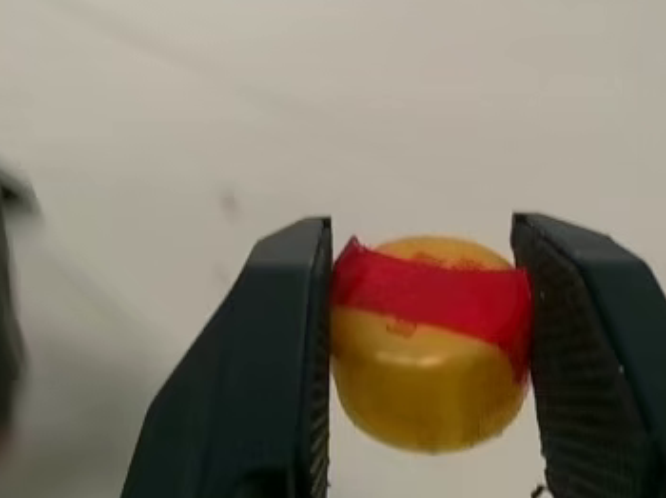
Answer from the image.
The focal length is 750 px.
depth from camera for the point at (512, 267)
0.092 m
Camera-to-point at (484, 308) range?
0.086 m
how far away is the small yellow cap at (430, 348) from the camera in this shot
0.082 m
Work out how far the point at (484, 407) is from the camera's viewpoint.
0.084 m
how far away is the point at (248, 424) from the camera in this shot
0.064 m
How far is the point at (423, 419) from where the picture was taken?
0.084 m
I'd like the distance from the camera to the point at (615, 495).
0.068 m
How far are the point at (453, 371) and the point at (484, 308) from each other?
0.009 m
